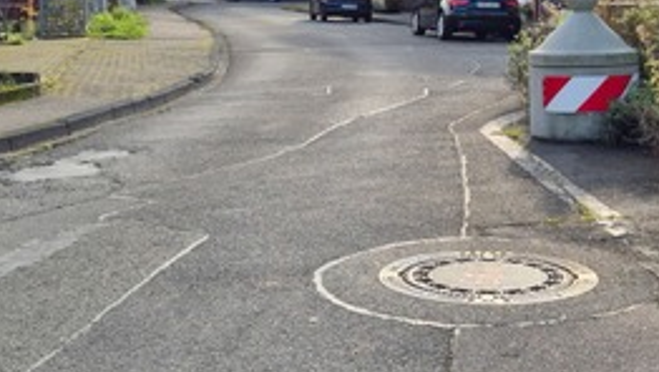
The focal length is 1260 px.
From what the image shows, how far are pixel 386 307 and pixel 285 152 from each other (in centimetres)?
529

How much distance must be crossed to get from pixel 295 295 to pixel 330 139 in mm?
5840

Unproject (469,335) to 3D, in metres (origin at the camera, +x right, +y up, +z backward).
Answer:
(0.57, -0.61, -5.21)

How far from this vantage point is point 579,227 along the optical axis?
7377mm

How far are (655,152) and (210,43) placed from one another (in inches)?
709

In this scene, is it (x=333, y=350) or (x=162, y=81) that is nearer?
(x=333, y=350)

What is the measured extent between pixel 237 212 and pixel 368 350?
3.11m

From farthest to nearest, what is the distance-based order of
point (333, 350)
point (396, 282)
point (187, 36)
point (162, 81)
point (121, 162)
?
1. point (187, 36)
2. point (162, 81)
3. point (121, 162)
4. point (396, 282)
5. point (333, 350)

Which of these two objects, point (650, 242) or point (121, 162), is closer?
point (650, 242)

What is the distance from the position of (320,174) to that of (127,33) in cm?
2020

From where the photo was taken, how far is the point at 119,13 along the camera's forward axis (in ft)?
104

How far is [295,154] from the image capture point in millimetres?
10635

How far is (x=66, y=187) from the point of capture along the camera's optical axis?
9266 mm

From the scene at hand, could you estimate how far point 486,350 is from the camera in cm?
501

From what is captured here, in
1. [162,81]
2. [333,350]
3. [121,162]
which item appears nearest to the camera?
[333,350]

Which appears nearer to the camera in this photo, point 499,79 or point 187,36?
point 499,79

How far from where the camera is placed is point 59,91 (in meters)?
15.6

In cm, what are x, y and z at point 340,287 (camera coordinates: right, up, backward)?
(6, -48, -600)

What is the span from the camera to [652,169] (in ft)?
30.7

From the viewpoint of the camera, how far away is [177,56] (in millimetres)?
22787

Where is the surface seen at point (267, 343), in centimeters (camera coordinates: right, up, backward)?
(-25, -63, -515)

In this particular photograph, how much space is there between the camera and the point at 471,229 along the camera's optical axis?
7.33 meters

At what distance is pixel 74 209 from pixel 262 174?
5.59ft
